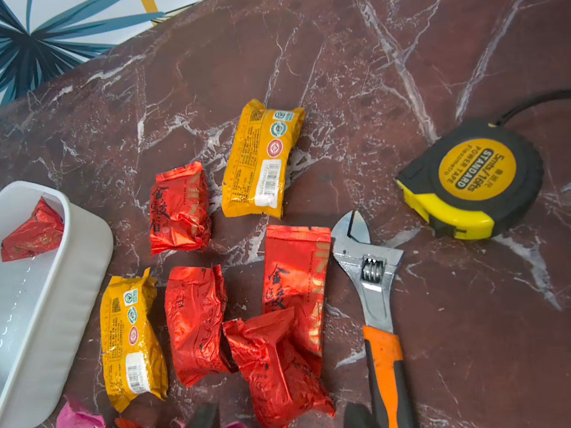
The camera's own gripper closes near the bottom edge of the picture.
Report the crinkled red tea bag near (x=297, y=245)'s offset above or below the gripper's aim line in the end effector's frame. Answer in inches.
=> down by 0.9
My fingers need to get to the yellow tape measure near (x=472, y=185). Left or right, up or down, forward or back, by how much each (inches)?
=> right by 4.7 / up by 1.3 / forward by 4.9
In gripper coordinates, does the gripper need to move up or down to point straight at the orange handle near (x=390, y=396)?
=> down
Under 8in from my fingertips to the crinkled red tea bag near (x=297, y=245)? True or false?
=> True.
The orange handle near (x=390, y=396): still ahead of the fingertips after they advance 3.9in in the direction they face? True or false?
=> False.
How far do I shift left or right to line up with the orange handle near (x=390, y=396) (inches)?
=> right by 2.9
